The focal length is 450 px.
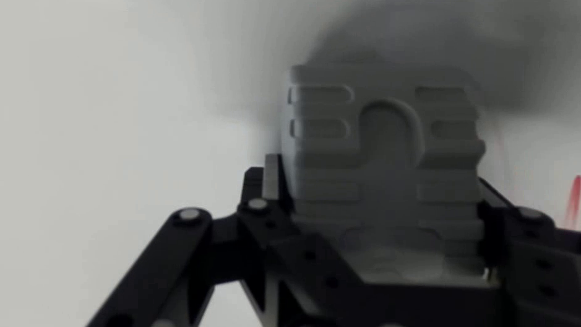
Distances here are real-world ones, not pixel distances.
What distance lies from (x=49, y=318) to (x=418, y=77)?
0.18 meters

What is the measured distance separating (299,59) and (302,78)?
36 millimetres

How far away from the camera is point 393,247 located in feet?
0.43

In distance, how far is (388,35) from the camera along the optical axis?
0.17m

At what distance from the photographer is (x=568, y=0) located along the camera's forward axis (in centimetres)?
16.9

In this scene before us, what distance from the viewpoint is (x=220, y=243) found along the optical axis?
0.12m

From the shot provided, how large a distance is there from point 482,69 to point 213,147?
10.9 cm

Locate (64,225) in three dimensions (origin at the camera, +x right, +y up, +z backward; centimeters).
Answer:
(-9.6, -2.6, -18.5)

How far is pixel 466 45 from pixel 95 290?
0.602ft

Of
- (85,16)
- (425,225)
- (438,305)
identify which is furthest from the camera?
(85,16)

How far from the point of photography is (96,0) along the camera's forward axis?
0.516 feet

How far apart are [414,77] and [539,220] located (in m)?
0.05

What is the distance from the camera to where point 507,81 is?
0.18 metres

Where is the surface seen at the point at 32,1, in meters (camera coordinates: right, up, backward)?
(-0.093, 0.059, -0.155)

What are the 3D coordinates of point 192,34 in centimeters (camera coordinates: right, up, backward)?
(-3.7, 4.8, -16.5)

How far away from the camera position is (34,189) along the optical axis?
179 millimetres

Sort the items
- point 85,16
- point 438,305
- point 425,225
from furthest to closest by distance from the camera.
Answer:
point 85,16, point 425,225, point 438,305

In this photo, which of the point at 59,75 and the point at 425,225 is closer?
the point at 425,225

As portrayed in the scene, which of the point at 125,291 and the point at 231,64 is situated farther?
the point at 231,64

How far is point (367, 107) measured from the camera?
0.446 feet

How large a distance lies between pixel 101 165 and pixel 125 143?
0.54 inches

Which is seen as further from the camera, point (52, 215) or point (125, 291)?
point (52, 215)

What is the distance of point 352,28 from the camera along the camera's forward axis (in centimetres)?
17.0
